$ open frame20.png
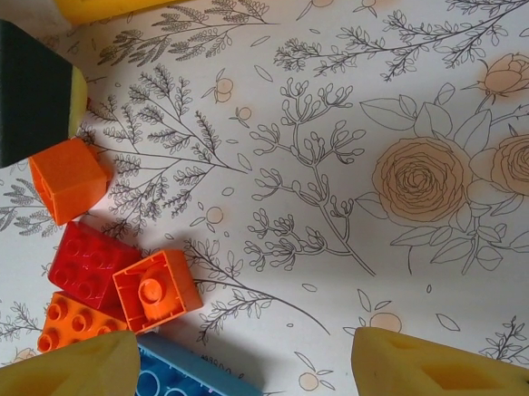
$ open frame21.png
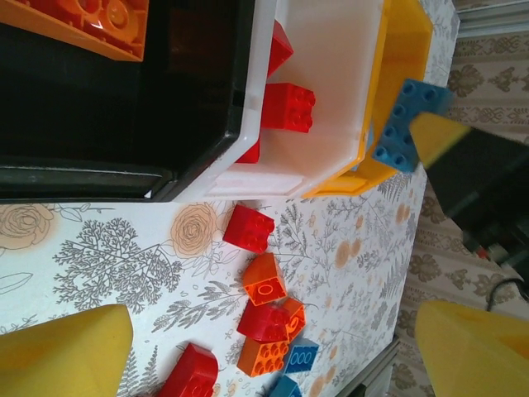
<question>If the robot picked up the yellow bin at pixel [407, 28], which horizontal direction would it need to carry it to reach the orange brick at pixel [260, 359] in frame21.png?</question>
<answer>left</answer>
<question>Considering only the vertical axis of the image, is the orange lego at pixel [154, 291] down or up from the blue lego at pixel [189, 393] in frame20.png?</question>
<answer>up</answer>
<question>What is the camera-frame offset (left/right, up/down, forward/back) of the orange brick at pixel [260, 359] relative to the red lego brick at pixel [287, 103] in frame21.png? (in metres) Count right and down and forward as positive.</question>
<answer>-0.021, +0.218, +0.079</answer>
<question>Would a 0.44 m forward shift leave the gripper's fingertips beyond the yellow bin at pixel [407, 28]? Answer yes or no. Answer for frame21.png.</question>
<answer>Yes</answer>
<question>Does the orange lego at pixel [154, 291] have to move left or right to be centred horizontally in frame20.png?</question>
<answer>right</answer>
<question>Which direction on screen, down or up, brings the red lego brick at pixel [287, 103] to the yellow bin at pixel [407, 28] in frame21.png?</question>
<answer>up</answer>
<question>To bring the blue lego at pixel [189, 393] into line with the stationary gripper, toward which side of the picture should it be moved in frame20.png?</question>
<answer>right</answer>
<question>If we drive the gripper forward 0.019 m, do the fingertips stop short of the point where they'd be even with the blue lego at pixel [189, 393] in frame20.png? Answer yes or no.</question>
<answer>Yes</answer>
